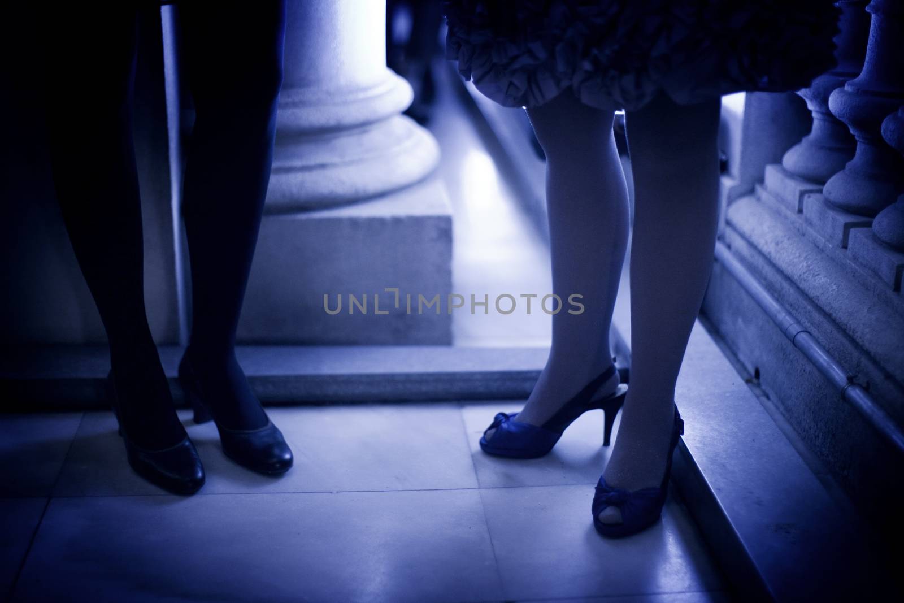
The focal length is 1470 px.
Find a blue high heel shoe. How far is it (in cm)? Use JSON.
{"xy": [554, 428], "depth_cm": 189.3}
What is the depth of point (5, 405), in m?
2.020
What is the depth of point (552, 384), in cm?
187.5
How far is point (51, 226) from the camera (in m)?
2.040
